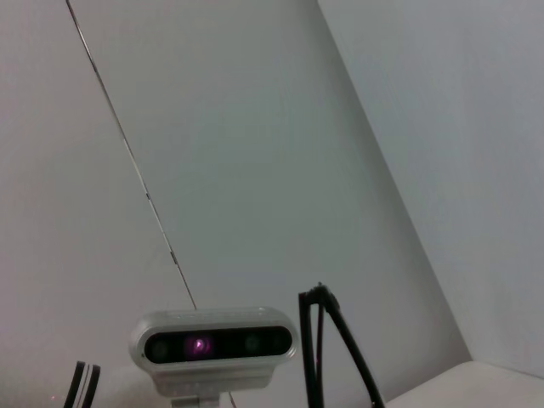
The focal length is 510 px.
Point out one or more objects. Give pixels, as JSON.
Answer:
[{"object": "glasses", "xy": [342, 325]}]

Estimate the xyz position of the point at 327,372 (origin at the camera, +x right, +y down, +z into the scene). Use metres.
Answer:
(0.077, 0.257, 0.795)

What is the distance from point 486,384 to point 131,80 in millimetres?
656

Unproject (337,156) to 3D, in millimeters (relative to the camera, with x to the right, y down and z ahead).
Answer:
(92, -76, 799)

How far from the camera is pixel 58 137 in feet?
2.26

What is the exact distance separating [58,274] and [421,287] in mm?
545

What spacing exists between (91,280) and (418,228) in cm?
49.1

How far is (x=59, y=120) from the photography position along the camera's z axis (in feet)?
2.26

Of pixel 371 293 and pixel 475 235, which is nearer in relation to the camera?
pixel 475 235

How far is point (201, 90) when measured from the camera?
0.74 m

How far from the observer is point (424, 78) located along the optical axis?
632 millimetres

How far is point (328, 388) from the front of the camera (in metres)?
0.79

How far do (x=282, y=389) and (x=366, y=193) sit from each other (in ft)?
1.07

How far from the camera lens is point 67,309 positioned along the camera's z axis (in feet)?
2.28

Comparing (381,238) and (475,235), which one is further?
(381,238)

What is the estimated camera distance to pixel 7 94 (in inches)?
26.59

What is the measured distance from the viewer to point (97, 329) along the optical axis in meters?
0.70
